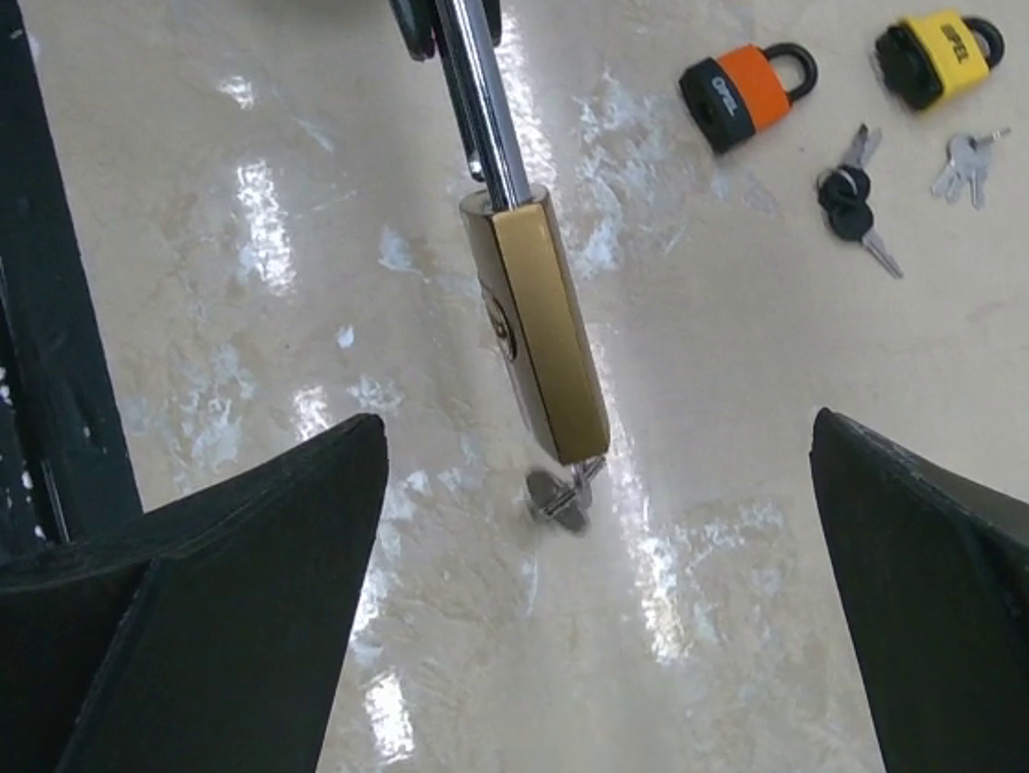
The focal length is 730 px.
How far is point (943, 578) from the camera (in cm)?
9.3
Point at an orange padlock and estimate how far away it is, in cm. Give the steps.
Location: (734, 95)
Opposite edges: (732, 50), (772, 122)
Apparent span = sqrt((772 - 732)^2 + (122 - 50)^2) = 82 px
Physical span ≈ 4.2 cm
Depth = focal length * physical span / apparent span = 730 * 4.2 / 82 = 37.4 cm
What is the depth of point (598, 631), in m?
0.353
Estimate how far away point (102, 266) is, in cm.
33.8
